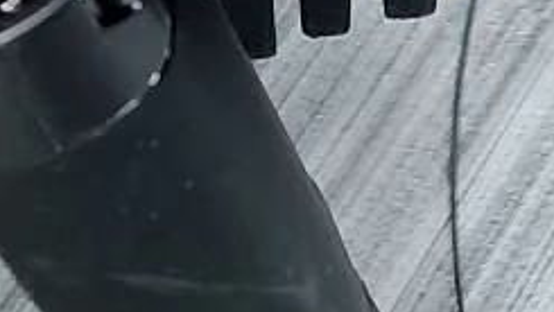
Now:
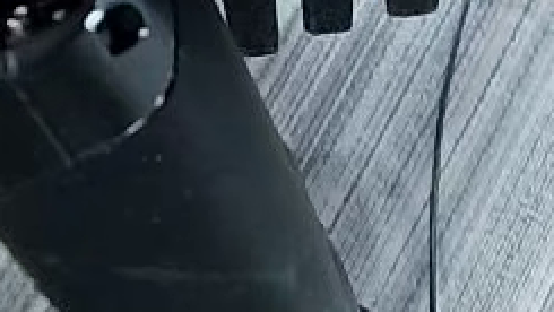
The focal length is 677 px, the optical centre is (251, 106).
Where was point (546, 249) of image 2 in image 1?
[411, 242]
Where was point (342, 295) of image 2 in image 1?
on the gripper
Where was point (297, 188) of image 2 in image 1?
on the gripper
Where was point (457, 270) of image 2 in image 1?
hidden
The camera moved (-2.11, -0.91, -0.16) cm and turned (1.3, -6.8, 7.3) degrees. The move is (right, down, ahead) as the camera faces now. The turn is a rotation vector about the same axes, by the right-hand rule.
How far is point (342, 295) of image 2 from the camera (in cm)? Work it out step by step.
Same point in image 1: it moves with the camera, so can't triangulate
Depth: about 10.6 cm
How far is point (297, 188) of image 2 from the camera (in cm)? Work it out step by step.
Same point in image 1: it moves with the camera, so can't triangulate
Depth: about 9.0 cm
